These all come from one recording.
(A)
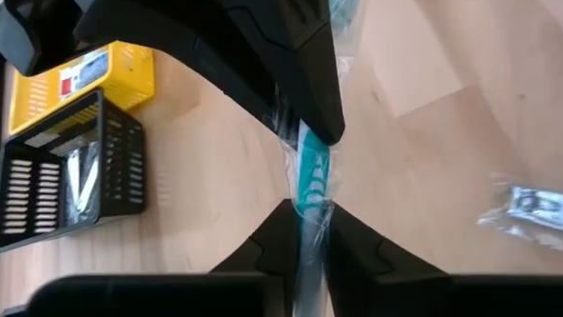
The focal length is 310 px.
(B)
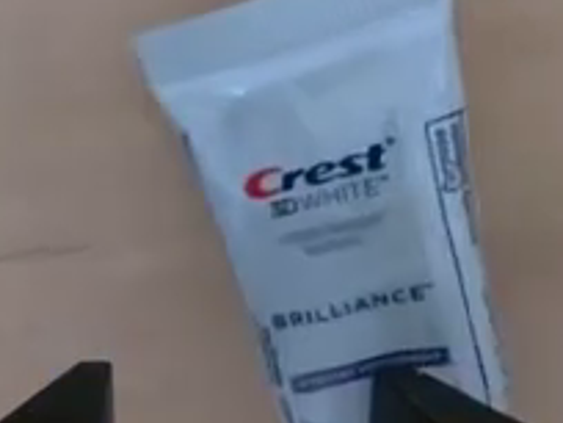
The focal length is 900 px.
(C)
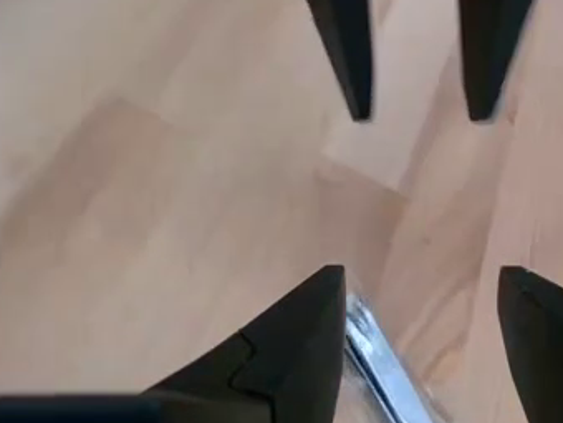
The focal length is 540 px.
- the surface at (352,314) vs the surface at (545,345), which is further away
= surface at (352,314)
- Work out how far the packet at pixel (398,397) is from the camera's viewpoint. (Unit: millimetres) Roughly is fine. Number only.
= 205
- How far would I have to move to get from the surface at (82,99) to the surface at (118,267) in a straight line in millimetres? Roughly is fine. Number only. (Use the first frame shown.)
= 149
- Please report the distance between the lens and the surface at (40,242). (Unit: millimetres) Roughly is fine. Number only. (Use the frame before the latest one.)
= 131
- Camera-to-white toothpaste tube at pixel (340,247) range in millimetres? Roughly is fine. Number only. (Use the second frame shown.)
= 109
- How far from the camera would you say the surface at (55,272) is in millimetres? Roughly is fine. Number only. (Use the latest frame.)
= 211
